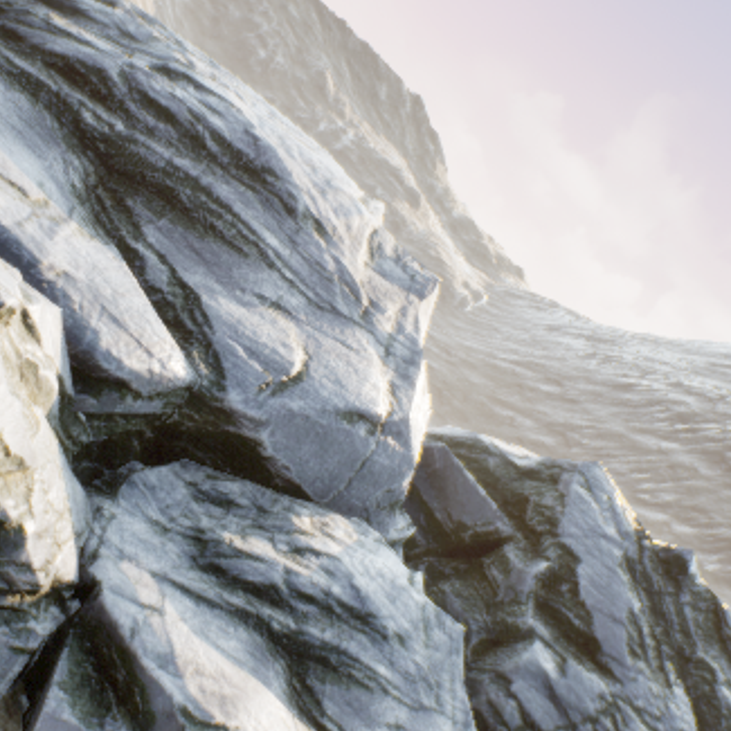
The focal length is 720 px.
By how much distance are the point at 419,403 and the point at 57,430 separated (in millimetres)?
8237

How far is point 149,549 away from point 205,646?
1610mm

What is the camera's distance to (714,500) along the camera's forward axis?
3225 inches

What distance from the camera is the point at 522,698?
44.7 feet

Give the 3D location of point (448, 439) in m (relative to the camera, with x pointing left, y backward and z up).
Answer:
(-2.36, -23.03, -2.19)

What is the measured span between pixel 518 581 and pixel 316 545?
6232mm

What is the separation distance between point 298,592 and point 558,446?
7738 cm

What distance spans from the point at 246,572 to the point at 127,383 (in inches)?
126

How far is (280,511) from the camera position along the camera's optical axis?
12.1m

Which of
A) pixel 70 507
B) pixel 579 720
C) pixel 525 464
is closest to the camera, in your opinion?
pixel 70 507

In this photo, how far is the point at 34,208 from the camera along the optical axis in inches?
405

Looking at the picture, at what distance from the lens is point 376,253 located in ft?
60.7

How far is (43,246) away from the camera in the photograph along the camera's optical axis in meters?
9.67

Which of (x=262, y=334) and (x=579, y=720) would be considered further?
(x=579, y=720)

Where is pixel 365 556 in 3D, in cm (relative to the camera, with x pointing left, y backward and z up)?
(11, -1254, -318)

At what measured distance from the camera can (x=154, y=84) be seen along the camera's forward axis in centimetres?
1471

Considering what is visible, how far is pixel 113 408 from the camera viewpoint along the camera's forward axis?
32.7 ft

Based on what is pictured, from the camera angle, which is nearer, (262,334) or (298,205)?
(262,334)

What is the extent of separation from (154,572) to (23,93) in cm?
953

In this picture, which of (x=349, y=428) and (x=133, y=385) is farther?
(x=349, y=428)

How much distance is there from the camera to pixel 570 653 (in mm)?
15103

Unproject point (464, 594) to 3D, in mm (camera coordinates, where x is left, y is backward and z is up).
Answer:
(-1996, -16620, -4933)

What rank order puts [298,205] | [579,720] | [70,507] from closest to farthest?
[70,507] < [579,720] < [298,205]
